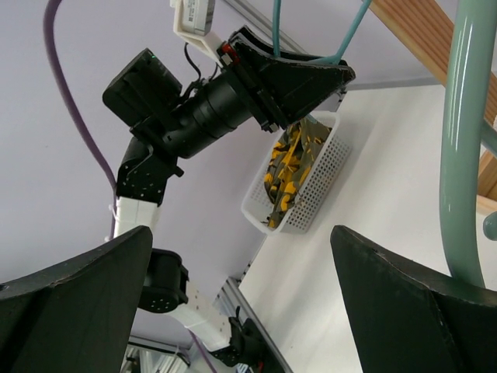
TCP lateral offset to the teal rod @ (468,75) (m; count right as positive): +0.062
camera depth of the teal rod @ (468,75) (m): 0.080
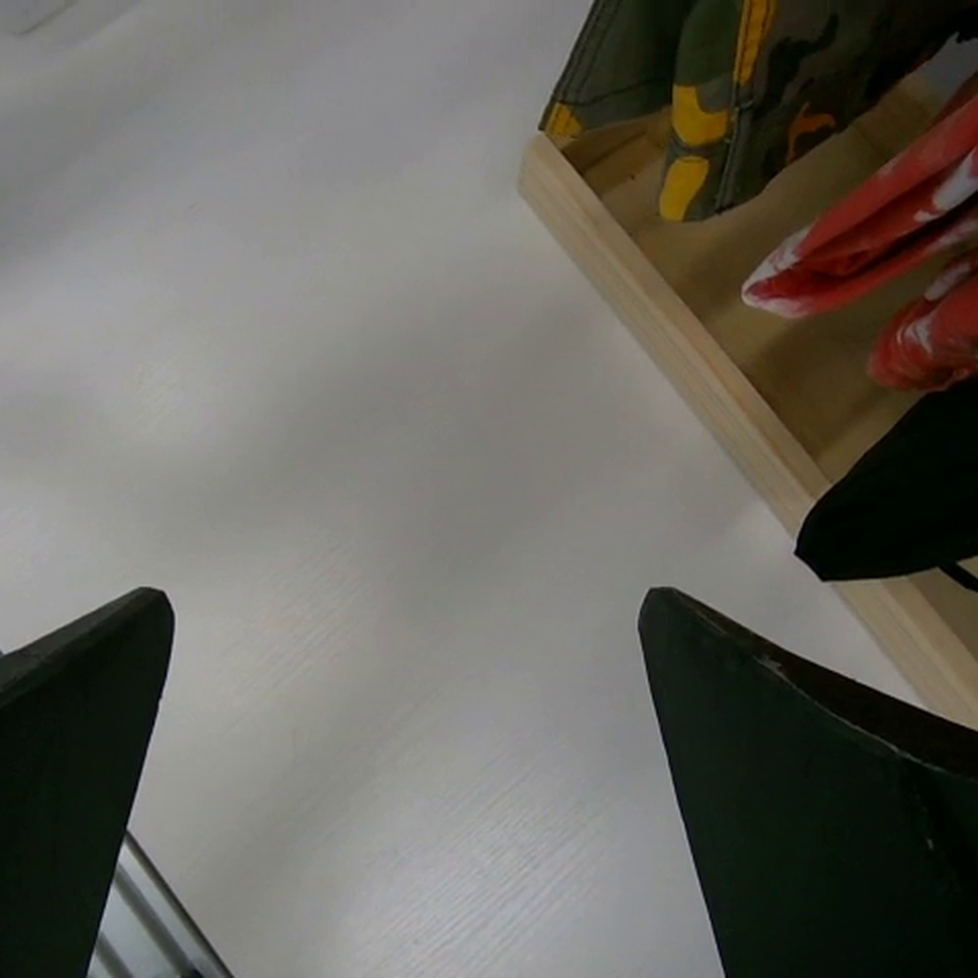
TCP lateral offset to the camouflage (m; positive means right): +0.135
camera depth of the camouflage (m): 0.328
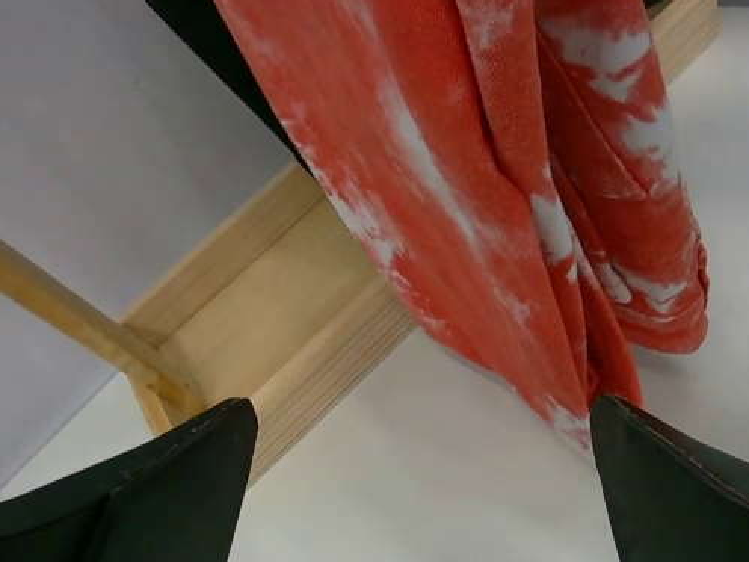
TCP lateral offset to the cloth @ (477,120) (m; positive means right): +0.015
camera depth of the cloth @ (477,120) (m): 0.162
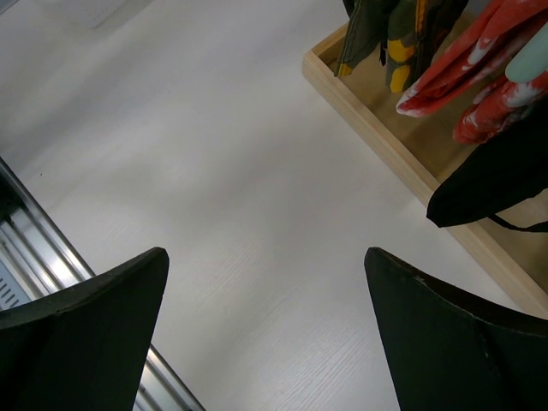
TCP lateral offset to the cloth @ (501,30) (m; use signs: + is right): +0.151
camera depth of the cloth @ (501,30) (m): 0.214
